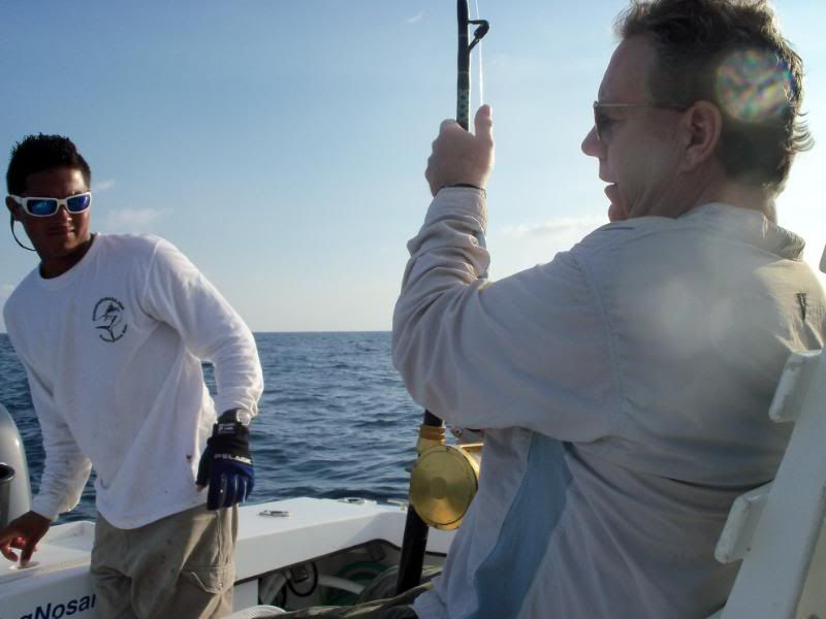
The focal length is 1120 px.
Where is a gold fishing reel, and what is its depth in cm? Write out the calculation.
Position in the image: (443, 479)
Edge pixels: (442, 528), (443, 428)
Apparent span = √((443 - 442)² + (528 - 428)²) = 100 px
True span ≈ 14.2 cm
Distance from the camera = focal length × true span / apparent span = 1120 × 14.2 / 100 = 159.0 cm
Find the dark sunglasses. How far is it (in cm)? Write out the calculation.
Position in the image: (608, 120)
Edge pixels: (594, 119), (687, 107)
Apparent span = √((687 - 594)² + (119 - 107)²) = 94 px
True span ≈ 11.5 cm
Distance from the camera = focal length × true span / apparent span = 1120 × 11.5 / 94 = 137.0 cm
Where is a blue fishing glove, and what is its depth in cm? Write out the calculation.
Position in the image: (227, 463)
Edge pixels: (223, 507), (231, 411)
Apparent span = √((231 - 223)² + (507 - 411)²) = 96 px
True span ≈ 18.3 cm
Distance from the camera = focal length × true span / apparent span = 1120 × 18.3 / 96 = 213.5 cm
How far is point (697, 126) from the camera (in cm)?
130.6
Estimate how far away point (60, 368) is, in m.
2.282
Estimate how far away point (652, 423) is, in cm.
122.0
